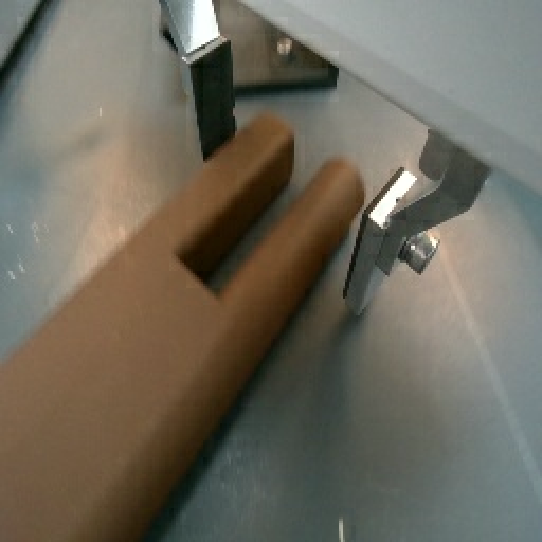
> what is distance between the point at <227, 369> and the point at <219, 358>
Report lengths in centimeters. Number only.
0.4
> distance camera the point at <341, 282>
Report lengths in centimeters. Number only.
14.4
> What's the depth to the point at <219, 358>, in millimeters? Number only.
104
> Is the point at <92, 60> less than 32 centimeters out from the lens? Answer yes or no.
Yes.
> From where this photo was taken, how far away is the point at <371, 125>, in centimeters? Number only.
19.5
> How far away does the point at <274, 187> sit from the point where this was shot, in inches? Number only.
6.4
